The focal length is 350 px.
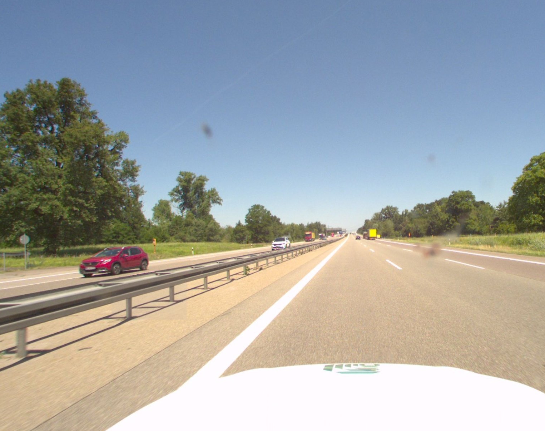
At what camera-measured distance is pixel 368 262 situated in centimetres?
1870

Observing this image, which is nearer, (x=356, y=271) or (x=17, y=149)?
(x=356, y=271)

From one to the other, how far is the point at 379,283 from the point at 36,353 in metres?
8.23

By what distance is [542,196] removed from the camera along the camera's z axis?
146 feet

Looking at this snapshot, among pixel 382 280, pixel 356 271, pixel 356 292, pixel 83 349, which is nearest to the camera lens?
pixel 83 349

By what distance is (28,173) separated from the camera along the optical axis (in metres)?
46.8

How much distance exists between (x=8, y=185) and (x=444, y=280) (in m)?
49.6

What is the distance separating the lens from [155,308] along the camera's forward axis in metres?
8.54

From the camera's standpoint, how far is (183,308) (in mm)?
8154

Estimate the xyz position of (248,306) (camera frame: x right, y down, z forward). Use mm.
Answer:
(-441, 1976, 7809)

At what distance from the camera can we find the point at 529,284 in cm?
888

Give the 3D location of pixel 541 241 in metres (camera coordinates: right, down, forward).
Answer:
(21.78, 2.03, 24.13)

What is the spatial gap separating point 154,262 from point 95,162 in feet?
135

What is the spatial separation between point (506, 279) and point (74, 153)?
51.1m

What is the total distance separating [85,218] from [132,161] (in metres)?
10.7

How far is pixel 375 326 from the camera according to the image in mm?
5455

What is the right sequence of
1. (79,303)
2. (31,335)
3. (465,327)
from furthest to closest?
(31,335)
(79,303)
(465,327)

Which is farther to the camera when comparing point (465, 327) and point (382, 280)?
point (382, 280)

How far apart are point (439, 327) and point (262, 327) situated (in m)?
2.92

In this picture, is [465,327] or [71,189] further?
[71,189]

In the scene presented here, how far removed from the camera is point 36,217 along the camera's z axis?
54.7m

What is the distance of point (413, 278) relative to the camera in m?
11.1

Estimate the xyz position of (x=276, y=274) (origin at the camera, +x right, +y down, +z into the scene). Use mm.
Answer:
(304, 2389, 14287)
